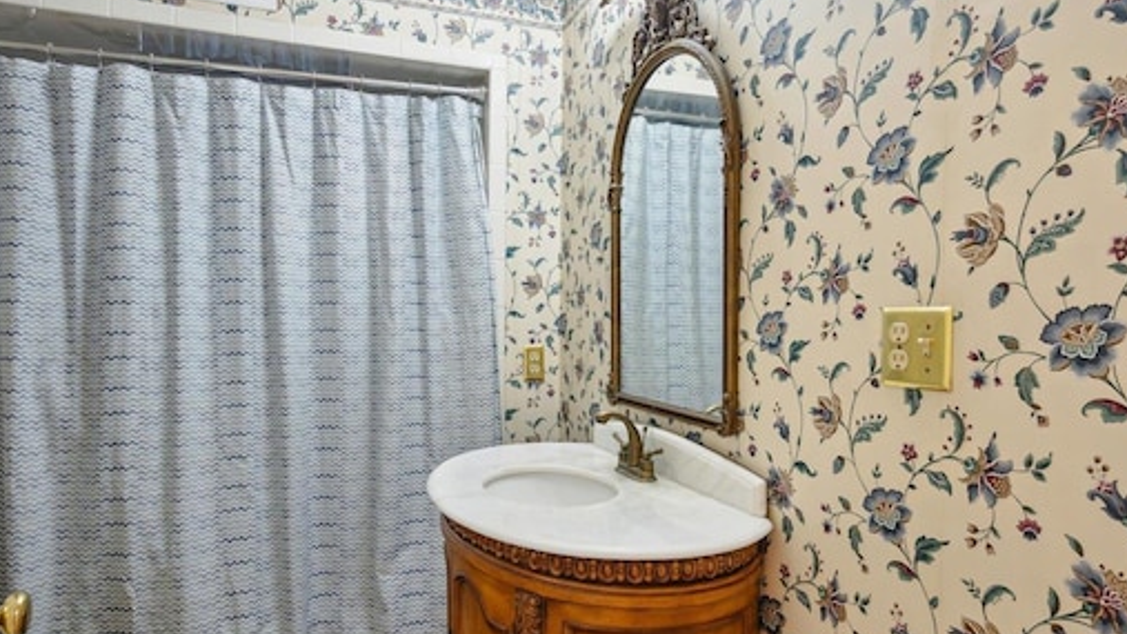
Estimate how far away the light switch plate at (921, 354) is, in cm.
88.1
